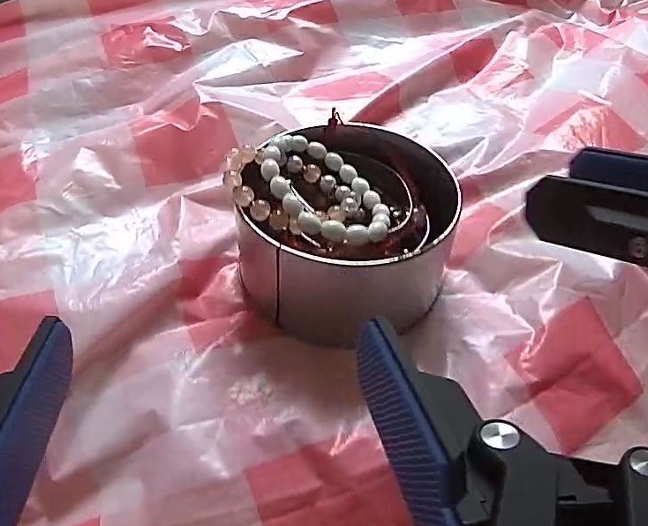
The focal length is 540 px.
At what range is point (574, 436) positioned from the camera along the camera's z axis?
0.199 meters

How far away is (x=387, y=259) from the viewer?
20.0cm

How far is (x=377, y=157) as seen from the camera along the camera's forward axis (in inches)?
10.59

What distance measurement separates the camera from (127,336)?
0.219 m

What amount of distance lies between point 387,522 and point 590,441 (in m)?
0.090

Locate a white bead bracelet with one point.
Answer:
[335,200]

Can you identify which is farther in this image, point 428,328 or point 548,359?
point 428,328

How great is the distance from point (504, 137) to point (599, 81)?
0.102m

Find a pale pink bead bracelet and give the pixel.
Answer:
[246, 178]

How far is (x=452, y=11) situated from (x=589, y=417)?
33.5 centimetres

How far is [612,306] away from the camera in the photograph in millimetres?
230

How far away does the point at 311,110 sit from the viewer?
31.7 cm

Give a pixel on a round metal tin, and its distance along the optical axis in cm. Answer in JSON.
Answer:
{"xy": [348, 283], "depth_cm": 20.6}

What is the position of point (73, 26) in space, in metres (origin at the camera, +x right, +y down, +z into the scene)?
(-0.191, -0.184, 0.362)

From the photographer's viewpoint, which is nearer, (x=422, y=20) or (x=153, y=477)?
(x=153, y=477)

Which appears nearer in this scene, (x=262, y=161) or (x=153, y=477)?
(x=153, y=477)

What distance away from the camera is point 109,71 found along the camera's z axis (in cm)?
31.9

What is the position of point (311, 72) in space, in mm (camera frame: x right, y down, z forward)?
(-6, -124, 342)

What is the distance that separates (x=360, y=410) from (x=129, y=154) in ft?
0.588

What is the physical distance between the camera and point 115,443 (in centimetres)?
19.2
